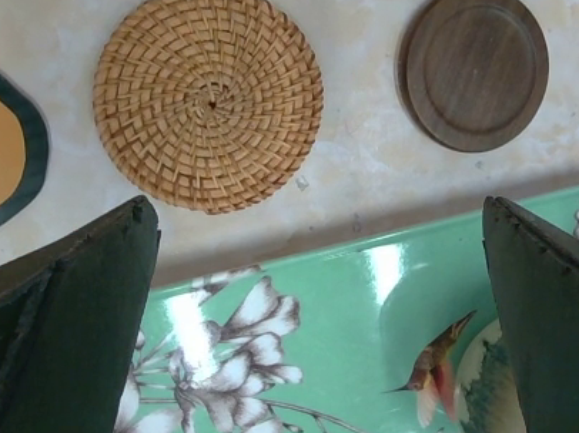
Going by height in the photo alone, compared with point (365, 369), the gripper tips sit higher.
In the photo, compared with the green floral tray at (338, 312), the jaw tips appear higher.
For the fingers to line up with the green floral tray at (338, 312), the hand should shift 10 mm to the right.
